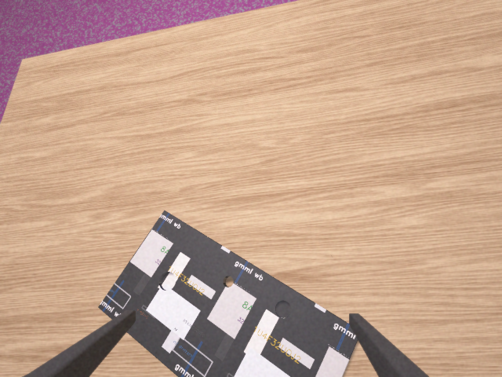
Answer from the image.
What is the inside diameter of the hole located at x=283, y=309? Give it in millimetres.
Approx. 12 millimeters.
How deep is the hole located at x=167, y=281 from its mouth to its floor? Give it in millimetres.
Approx. 4 millimeters.
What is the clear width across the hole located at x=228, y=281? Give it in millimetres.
Approx. 9 millimeters.
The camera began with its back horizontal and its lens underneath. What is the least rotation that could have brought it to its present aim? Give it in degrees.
Approx. 23°.
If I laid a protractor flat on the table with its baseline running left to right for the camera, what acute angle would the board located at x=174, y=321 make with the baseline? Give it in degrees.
Approx. 31°.
